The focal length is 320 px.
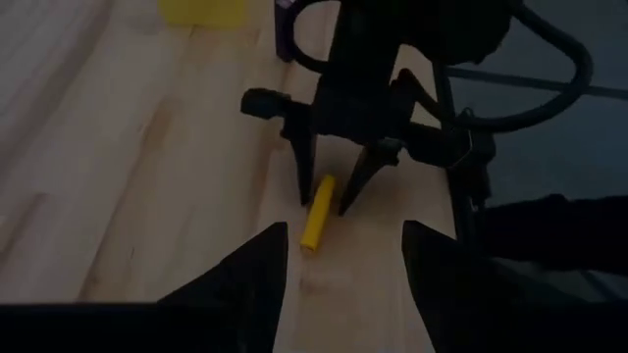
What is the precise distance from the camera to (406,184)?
34.5cm

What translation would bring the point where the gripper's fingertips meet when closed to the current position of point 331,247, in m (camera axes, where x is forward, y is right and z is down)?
(0.196, 0.004, 0.046)

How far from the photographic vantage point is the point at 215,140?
35.2cm

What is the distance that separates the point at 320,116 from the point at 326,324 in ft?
0.576

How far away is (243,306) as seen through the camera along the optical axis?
0.061 meters

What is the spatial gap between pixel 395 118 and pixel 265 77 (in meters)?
0.223

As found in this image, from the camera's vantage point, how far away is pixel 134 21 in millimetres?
436

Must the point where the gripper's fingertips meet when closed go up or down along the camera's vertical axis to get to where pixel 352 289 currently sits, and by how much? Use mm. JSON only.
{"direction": "down", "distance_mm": 81}

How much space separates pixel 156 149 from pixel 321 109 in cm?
20.8

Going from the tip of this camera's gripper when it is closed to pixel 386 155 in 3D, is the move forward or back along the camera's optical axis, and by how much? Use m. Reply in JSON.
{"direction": "forward", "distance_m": 0.166}

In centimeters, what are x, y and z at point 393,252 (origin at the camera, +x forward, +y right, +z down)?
(30.8, 7.6, 7.1)

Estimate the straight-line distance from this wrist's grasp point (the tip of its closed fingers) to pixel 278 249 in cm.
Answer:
3.1

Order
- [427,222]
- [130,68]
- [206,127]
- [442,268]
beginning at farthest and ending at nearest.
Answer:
1. [130,68]
2. [206,127]
3. [427,222]
4. [442,268]

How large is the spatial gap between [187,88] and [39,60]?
19.0 cm

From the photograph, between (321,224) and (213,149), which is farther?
(213,149)

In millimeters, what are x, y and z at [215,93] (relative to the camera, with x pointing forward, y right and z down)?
(385, -122, -104)

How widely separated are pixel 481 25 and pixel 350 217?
0.645 ft

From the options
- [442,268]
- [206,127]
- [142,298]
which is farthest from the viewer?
[206,127]

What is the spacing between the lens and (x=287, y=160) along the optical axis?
1.141 ft

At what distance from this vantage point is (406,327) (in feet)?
0.906

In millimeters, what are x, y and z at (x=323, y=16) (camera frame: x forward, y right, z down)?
(472, 11, -244)

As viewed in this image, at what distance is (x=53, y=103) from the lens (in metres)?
0.360

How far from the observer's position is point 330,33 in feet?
1.493

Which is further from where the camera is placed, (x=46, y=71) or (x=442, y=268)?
(x=46, y=71)

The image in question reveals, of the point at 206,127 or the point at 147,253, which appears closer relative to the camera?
the point at 147,253

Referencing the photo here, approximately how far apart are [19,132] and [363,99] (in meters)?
0.371

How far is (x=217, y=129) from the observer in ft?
1.180
